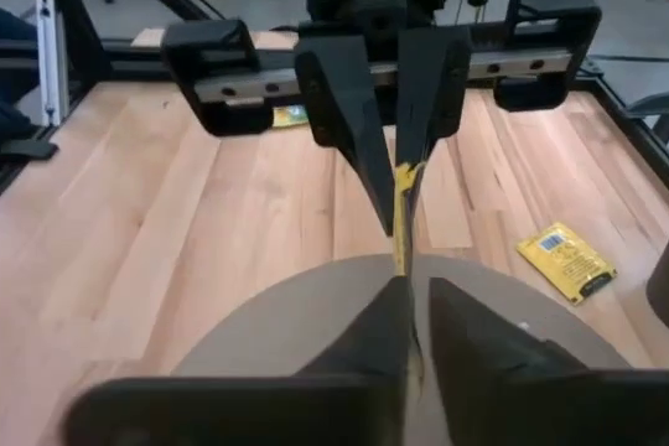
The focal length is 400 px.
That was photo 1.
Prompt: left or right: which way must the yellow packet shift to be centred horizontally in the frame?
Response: left

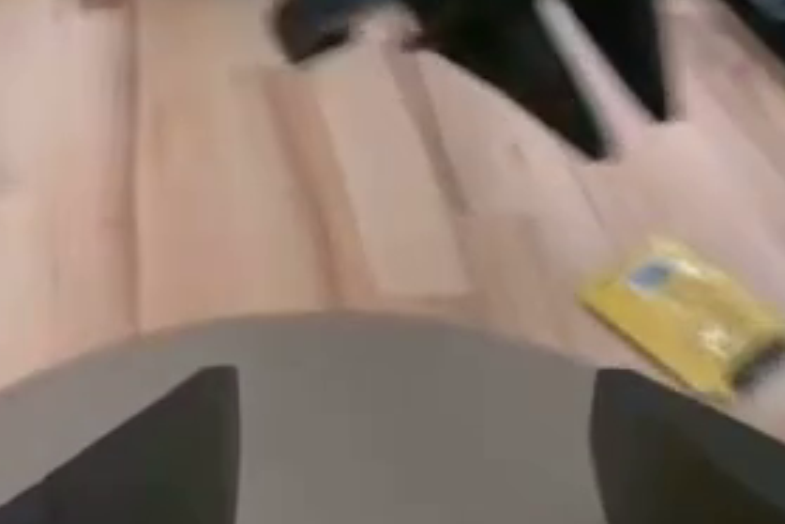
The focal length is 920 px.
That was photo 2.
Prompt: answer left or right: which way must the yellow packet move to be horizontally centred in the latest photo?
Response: left

